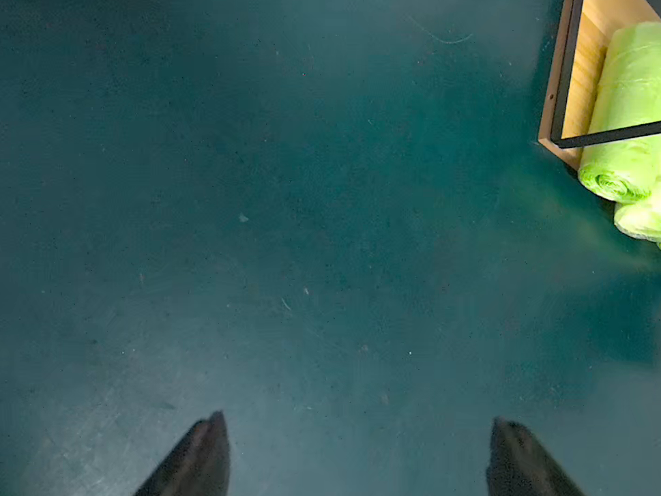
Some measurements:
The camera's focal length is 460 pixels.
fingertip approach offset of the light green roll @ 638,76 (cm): 28.5
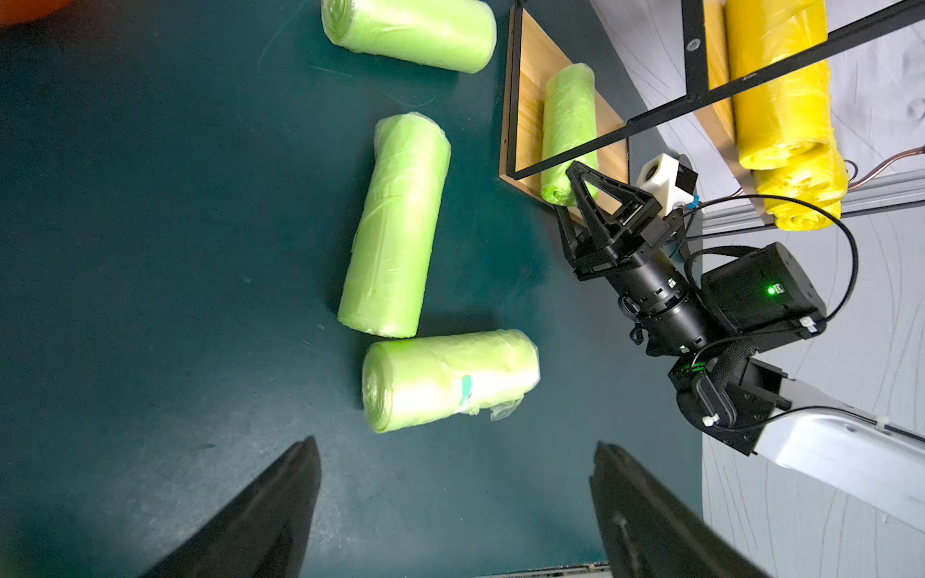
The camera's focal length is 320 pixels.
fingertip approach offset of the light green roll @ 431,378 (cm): 9.5
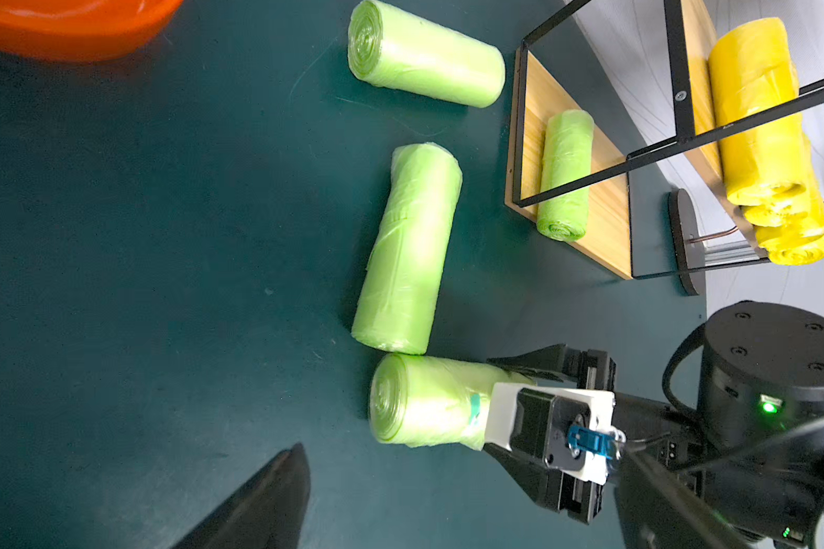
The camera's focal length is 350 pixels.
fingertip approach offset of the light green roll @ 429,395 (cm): 10.3
